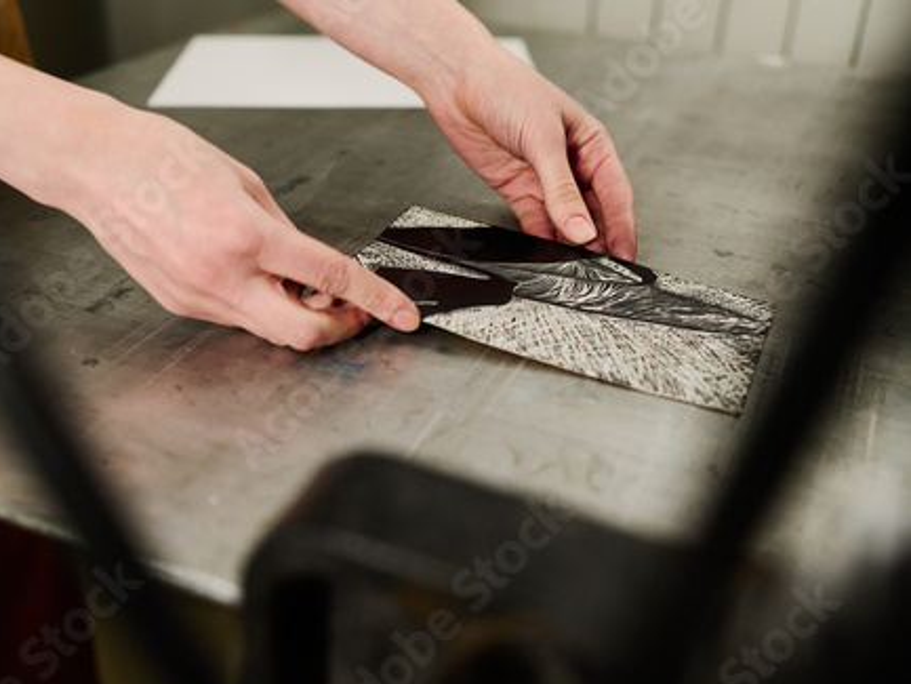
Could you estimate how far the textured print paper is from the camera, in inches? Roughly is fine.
22 in
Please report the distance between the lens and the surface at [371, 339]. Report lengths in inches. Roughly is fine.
21 in
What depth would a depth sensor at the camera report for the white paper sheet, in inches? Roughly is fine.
34 in
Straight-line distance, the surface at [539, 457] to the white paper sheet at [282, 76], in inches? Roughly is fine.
19 in
